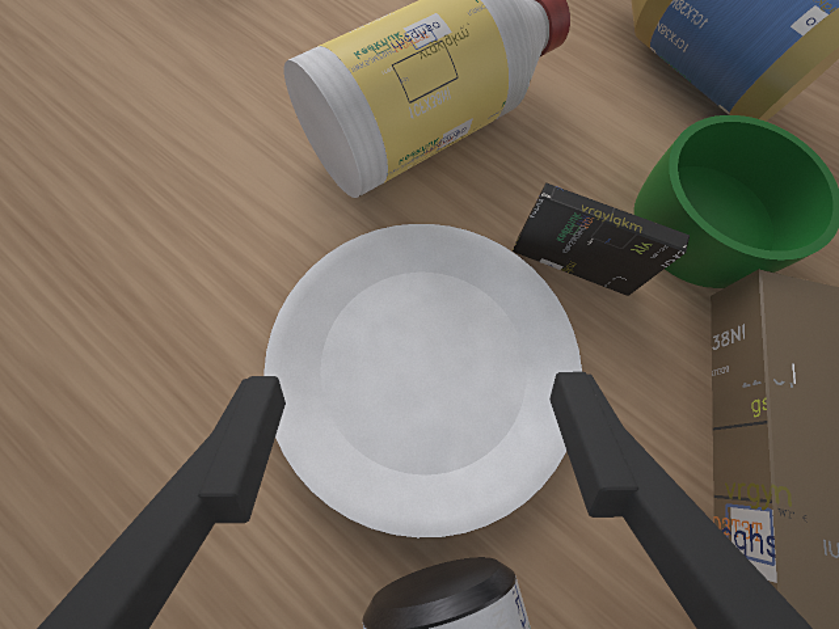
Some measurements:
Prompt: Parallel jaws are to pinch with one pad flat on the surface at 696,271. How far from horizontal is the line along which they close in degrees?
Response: 7

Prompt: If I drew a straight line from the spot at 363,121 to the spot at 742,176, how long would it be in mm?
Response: 207

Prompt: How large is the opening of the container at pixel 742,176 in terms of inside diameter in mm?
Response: 71

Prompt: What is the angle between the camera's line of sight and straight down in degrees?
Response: 20

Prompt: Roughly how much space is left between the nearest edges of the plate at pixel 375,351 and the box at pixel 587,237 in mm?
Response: 7

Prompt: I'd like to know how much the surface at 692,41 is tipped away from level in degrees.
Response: 88

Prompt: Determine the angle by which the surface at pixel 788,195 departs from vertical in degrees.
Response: 3

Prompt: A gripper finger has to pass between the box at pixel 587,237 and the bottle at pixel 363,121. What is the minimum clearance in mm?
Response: 53

